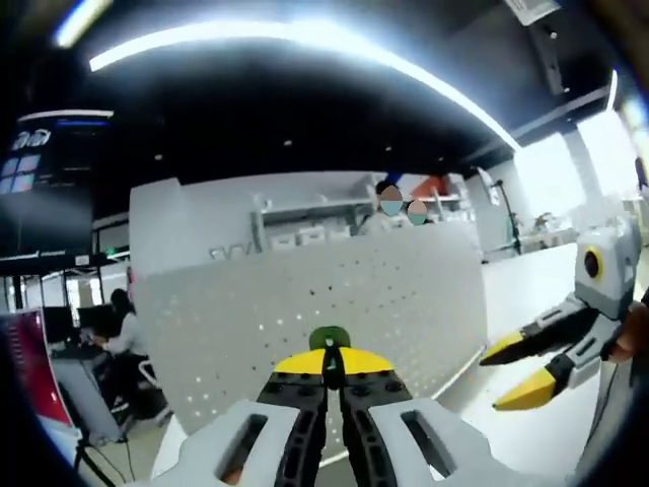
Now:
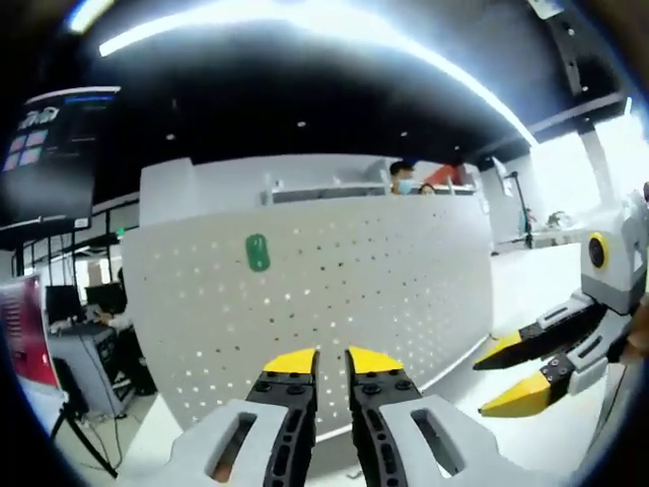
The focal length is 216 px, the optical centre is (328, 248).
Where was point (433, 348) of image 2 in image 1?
[427, 360]
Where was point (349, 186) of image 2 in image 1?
[336, 203]
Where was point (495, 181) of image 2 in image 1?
[480, 188]
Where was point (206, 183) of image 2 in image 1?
[194, 203]
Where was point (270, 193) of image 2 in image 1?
[259, 213]
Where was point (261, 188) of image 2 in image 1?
[249, 208]
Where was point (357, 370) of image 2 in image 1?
on the gripper
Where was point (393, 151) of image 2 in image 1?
[379, 166]
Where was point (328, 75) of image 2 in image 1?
[313, 93]
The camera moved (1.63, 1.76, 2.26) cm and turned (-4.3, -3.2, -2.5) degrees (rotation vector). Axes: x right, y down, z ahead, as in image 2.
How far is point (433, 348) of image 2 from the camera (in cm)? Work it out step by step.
In image 1: (427, 360)
Lens distortion: too large to triangulate
Estimated depth ≈ 34.0 cm
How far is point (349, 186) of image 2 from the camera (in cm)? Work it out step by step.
In image 1: (336, 203)
Lens distortion: small
With the camera's turn undone = (336, 203) rotated by (4.3, 3.2, 2.5) degrees = (351, 186)
Parallax in x = 351 - 349 = 2 px, too small to triangulate
Estimated depth ≈ 250.9 cm
